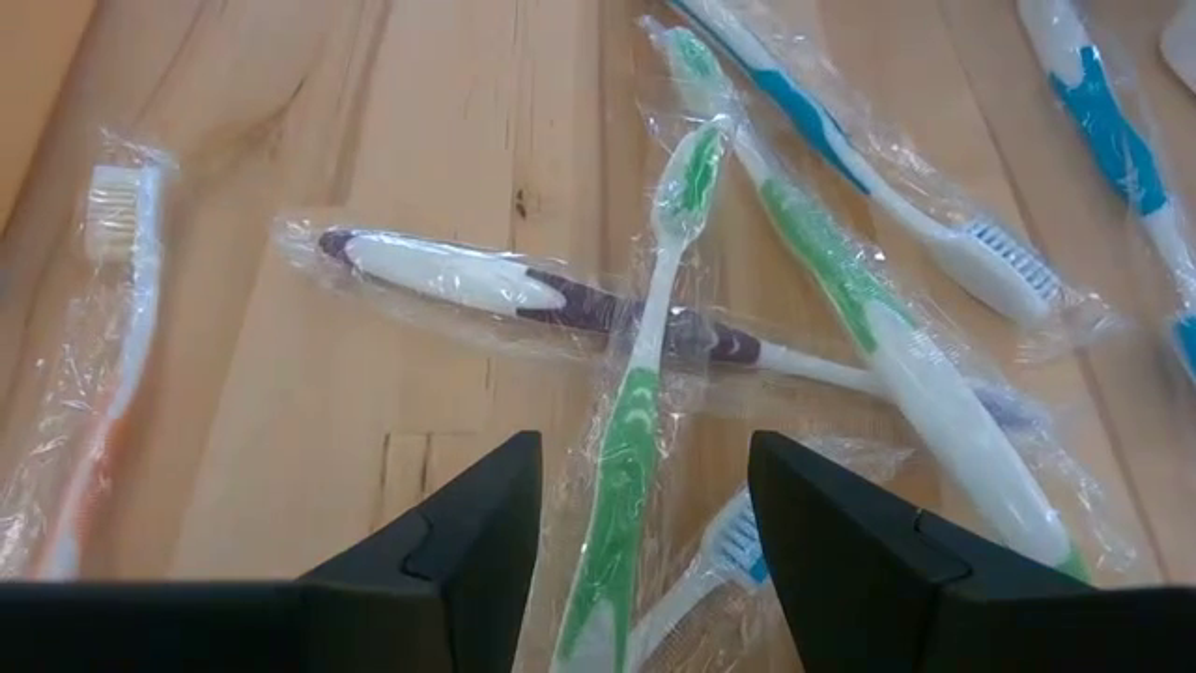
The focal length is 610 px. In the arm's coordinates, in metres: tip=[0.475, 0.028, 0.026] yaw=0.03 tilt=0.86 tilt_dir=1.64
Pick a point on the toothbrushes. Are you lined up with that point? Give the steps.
Toothbrushes: pixel (643, 374)
Going straight down, the gripper lands at: (654, 492)
Error right in the picture ≈ -0.002 m
Error up in the picture ≈ 0.028 m
Picture right, in the arm's axes = (cos(yaw), sin(yaw)) = (cos(0.03), sin(0.03)) = (1.000, 0.030)
Picture up, in the arm's axes = (-sin(yaw), cos(yaw)) = (-0.030, 1.000)
Move = error right · picture right + error up · picture up = -0.002 · (1.000, 0.030) + 0.028 · (-0.030, 1.000) = (-0.003, 0.028) m
Target = tip + move = (0.475, 0.028) + (-0.003, 0.028) = (0.472, 0.056) m
Distance to move = √((-0.003)² + 0.028²) = 0.028 m
Lined up (within 0.02 m)? 0.028 ≥ 0.02, so no
